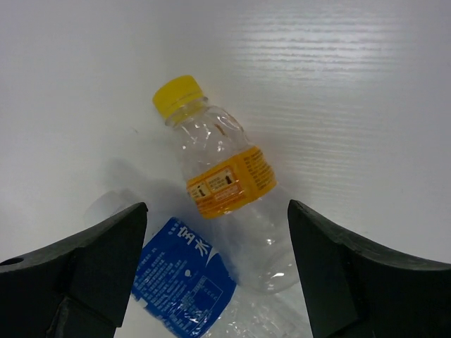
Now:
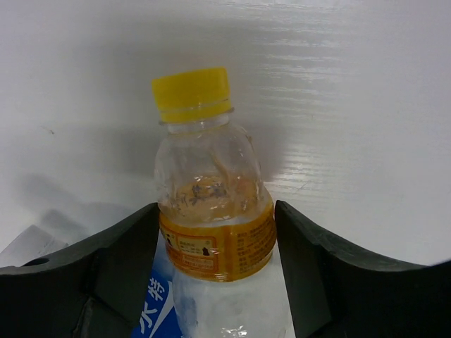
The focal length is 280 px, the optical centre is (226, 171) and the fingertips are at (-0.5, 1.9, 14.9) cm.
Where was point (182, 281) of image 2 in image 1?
[220, 223]
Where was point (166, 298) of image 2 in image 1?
[210, 251]
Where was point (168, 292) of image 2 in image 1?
[212, 247]
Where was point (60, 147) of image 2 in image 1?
[139, 141]
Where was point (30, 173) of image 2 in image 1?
[117, 158]
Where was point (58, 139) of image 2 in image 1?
[139, 136]
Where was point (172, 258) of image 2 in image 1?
[206, 208]
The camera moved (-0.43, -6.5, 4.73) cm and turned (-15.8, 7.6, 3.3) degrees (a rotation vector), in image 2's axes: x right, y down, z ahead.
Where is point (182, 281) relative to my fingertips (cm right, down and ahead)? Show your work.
In image 1: (220, 223)
Lens distortion: small
Corrected for the turn = (220, 223) rotated by (15.8, -7.6, -3.3) degrees = (183, 147)
Disparity in y = 147 - 281 = -134 px
Pixels from centre = 147 - 171 = -24 px
Depth = (focal length · move down - pixels from centre · move ahead) / disparity = (280 · (-6.5) - (-24) · 4.73) / (-134) = (-1820 - (-113.52)) / (-134) = -1706.48 / (-134) = 12.7 cm
Right of the camera = (x - centre x) · depth / focal length = (182 - 226) · 12.7 / 280 = -2.0 cm
Down from the camera = (y - centre y) · depth / focal length = (281 - 171) · 12.7 / 280 = 5.0 cm
Offset = (right, down, depth) - fingertips = (-2.0, 5.0, 12.7) - (-0.5, 1.9, 14.9) = (-1.5, 3.1, -2.2) cm
Between the fingers? maybe
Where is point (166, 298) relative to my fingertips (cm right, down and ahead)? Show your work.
In image 1: (210, 251)
Lens distortion: small
Corrected for the turn = (210, 251) rotated by (15.8, -7.6, -3.3) degrees = (176, 174)
Disparity in y = 174 - 298 = -124 px
Pixels from centre = 174 - 171 = 3 px
Depth = (focal length · move down - pixels from centre · move ahead) / disparity = (280 · (-6.5) - 3 · 4.73) / (-124) = (-1820 - 14.19) / (-124) = -1834.19 / (-124) = 14.8 cm
Right of the camera = (x - centre x) · depth / focal length = (166 - 226) · 14.8 / 280 = -3.2 cm
Down from the camera = (y - centre y) · depth / focal length = (298 - 171) · 14.8 / 280 = 6.7 cm
Offset = (right, down, depth) - fingertips = (-3.2, 6.7, 14.8) - (-0.5, 1.9, 14.9) = (-2.7, 4.8, -0.1) cm
Between the fingers? no
